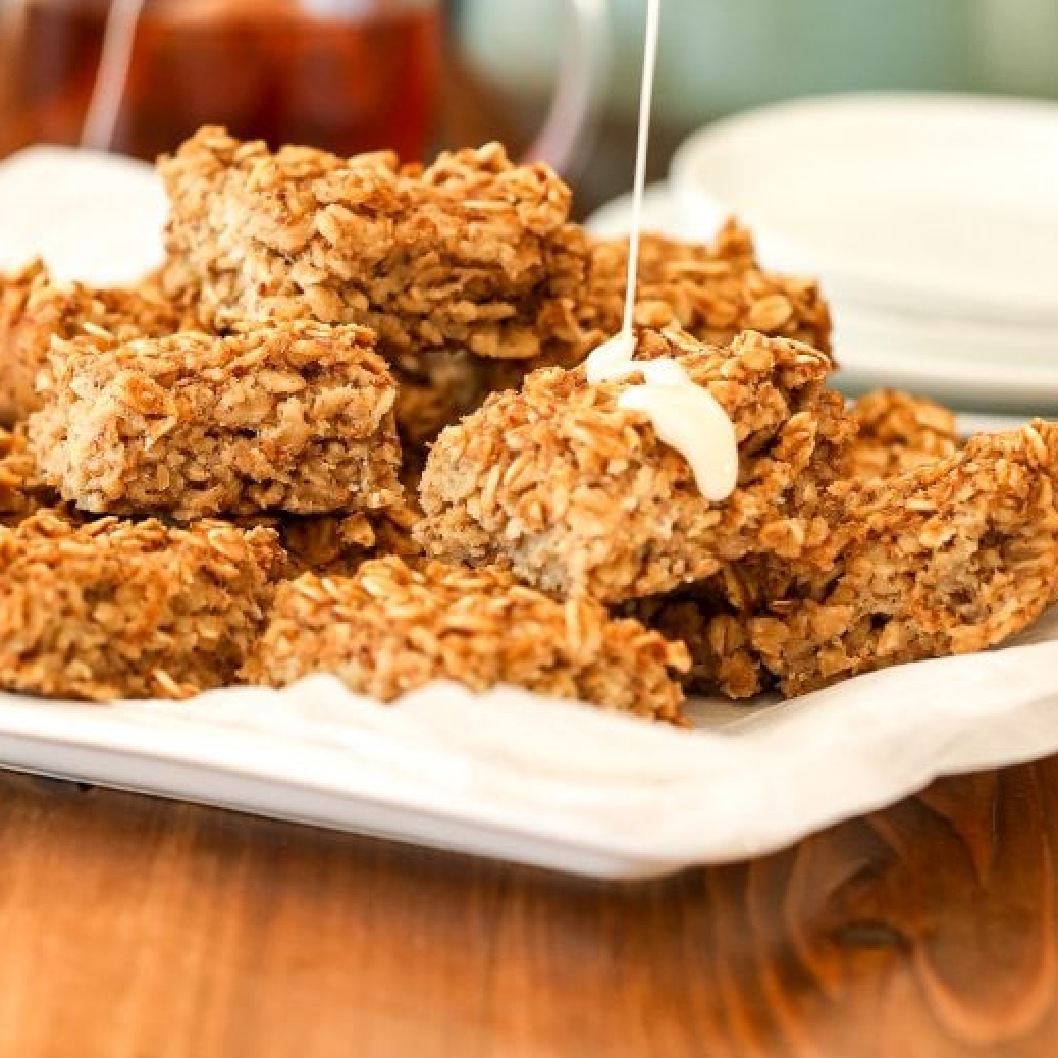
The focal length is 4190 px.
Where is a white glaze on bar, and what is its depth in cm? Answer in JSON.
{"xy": [673, 412], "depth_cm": 55.8}
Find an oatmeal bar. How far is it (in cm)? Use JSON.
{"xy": [914, 563], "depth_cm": 57.4}
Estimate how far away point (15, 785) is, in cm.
55.7
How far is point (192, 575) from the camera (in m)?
0.559
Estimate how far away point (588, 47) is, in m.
0.819
